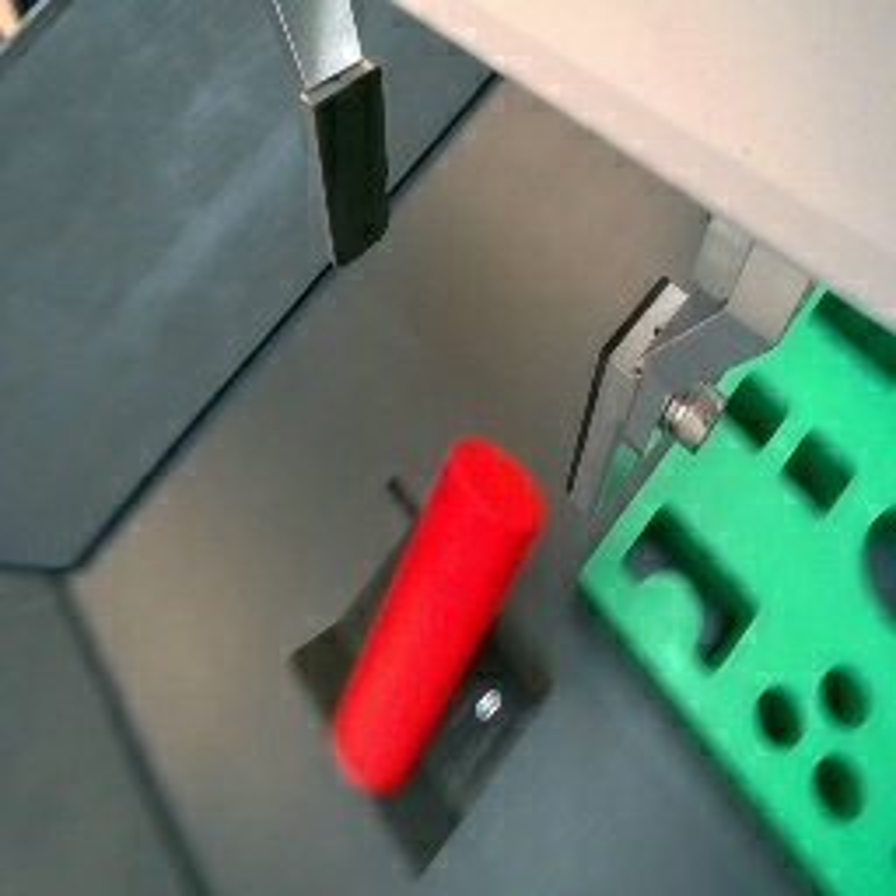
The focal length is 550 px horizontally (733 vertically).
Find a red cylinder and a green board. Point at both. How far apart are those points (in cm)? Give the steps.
Red cylinder: at (481, 519), depth ~ 23.7 cm
Green board: at (750, 575), depth ~ 28.5 cm
Gap across the image ~ 14.8 cm
Depth gap = 28.5 - 23.7 = 4.8 cm
Total distance = sqrt(gap across the image**2 + depth gap**2) = sqrt(14.8**2 + 4.8**2) = 15.6 cm
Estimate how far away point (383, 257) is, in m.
0.435
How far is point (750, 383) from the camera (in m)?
0.314
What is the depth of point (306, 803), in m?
0.344
